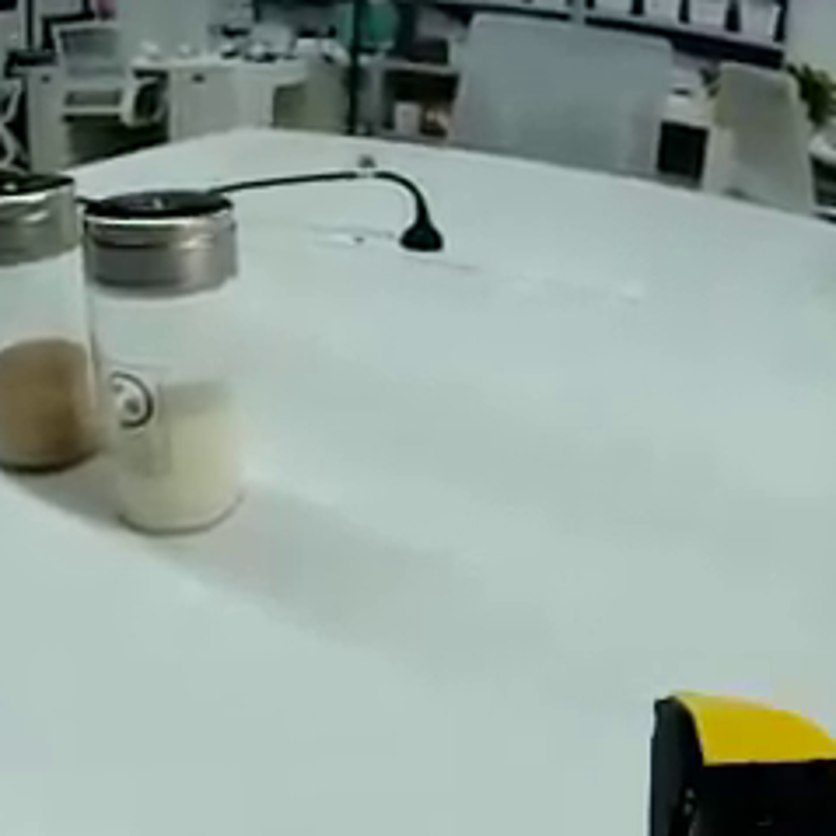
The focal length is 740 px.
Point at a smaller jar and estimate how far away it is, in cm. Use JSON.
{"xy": [159, 250], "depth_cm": 23.7}
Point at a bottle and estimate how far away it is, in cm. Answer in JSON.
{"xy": [19, 232], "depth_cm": 27.5}
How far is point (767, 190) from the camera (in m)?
1.707
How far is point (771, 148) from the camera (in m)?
1.653
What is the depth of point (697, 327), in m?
0.504
